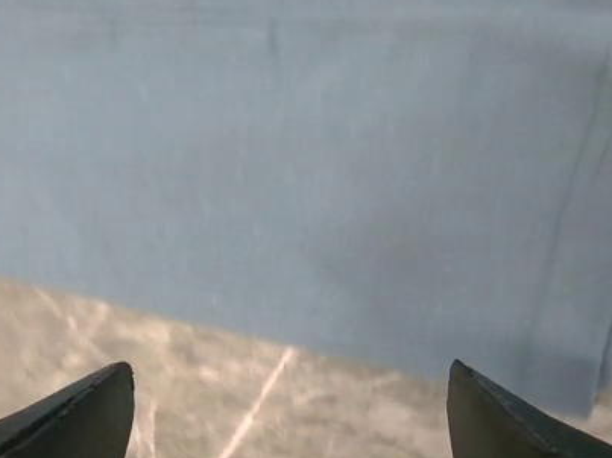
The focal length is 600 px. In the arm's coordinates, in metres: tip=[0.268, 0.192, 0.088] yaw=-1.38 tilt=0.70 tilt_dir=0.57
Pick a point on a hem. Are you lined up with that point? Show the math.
Hem: at (360, 357)
Spot straight below the gripper: (360, 307)
Gap right in the picture ≈ 0.000 m
Gap up in the picture ≈ -0.019 m
Picture right, in the arm's axes = (cos(yaw), sin(yaw)) = (cos(-1.38), sin(-1.38)) = (0.190, -0.982)
Picture up, in the arm's axes = (-sin(yaw), cos(yaw)) = (0.982, 0.190)
Move = gap right · picture right + gap up · picture up = 0.000 · (0.190, -0.982) + (-0.019) · (0.982, 0.190) = (-0.019, -0.004) m
Target = tip + move = (0.268, 0.192) + (-0.019, -0.004) = (0.249, 0.188) m
Length of the move = √((-0.019)² + (-0.004)²) = 0.019 m
Lined up (within 0.02 m)? 0.019 < 0.02, so yes
